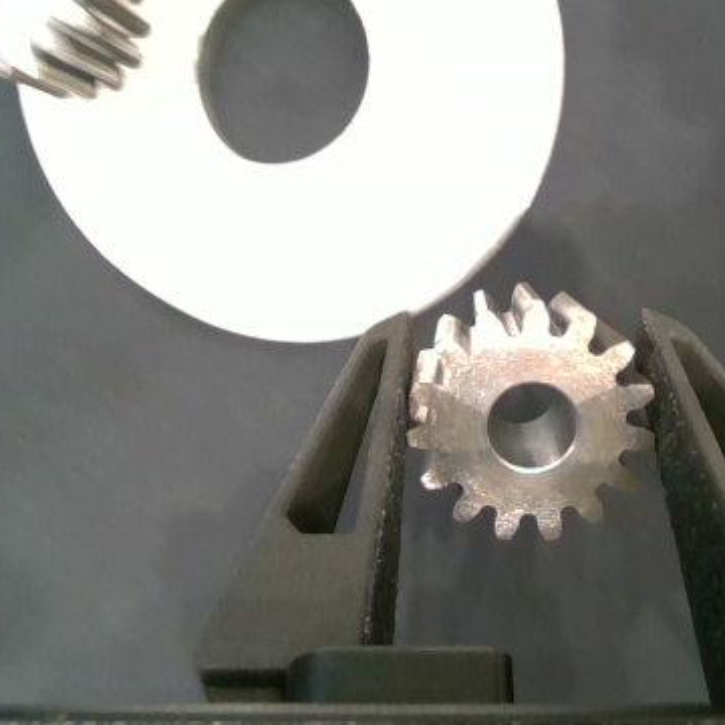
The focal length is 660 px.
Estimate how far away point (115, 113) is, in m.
0.173
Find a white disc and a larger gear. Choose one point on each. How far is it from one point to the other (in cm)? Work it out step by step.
White disc: at (329, 240), depth ≈ 17.7 cm
Larger gear: at (536, 423), depth ≈ 11.5 cm
Difference in the image plane ≈ 6.6 cm
Depth difference = 17.7 - 11.5 = 6.2 cm
Straight-line distance = √(difference in the image plane² + depth difference²) = √(6.6² + 6.2²) = 9.1 cm
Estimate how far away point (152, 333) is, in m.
0.188
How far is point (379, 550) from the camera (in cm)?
7.4
